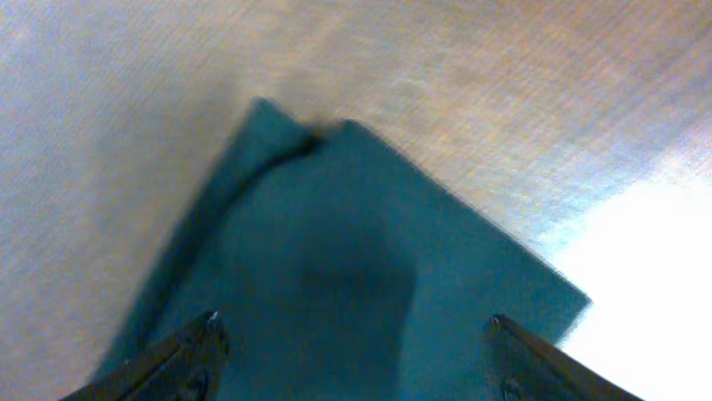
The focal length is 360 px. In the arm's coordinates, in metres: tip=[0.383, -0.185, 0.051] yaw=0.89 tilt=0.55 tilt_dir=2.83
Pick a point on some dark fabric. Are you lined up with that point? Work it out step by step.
Dark fabric: at (357, 274)
Going straight down, the gripper lands at: (384, 293)
Error right in the image ≈ -0.011 m
Error up in the image ≈ 0.008 m
Image right, in the arm's axes = (cos(yaw), sin(yaw)) = (cos(0.89), sin(0.89)) = (0.629, 0.777)
Image up, in the arm's axes = (-sin(yaw), cos(yaw)) = (-0.777, 0.629)
Move = error right × image right + error up × image up = -0.011 × (0.629, 0.777) + 0.008 × (-0.777, 0.629) = (-0.013, -0.004) m
Goal = tip + move = (0.383, -0.185) + (-0.013, -0.004) = (0.370, -0.189) m
Length of the move = √((-0.013)² + (-0.004)²) = 0.014 m
Lined up (within 0.02 m)? 0.014 < 0.02, so yes
